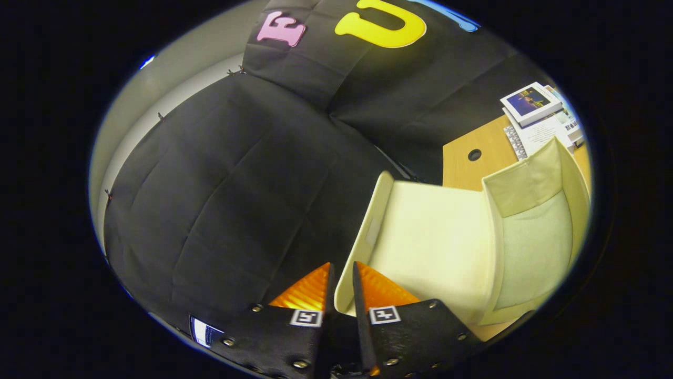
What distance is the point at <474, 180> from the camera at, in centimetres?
about 43.7 cm
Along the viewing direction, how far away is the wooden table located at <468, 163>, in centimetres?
about 48.6 cm
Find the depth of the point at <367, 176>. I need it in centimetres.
about 78.6 cm
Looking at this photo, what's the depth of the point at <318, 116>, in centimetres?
about 72.8 cm
